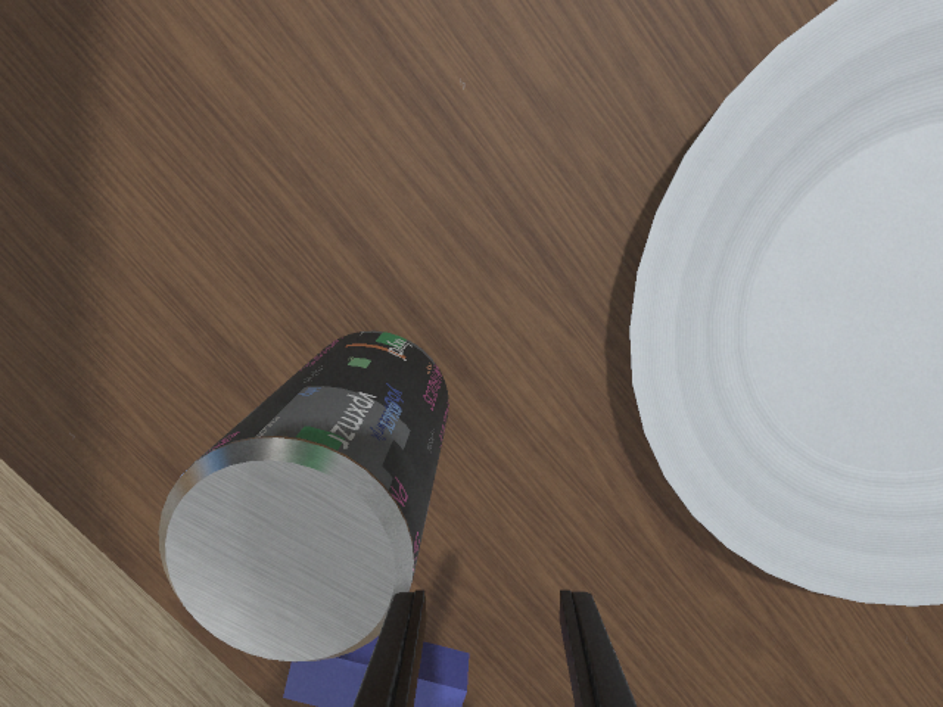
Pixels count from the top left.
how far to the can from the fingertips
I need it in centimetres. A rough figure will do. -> 5
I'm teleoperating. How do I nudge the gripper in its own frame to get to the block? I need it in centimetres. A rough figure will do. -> left: 7, down: 14, forward: 13
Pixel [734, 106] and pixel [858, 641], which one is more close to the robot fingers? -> pixel [734, 106]
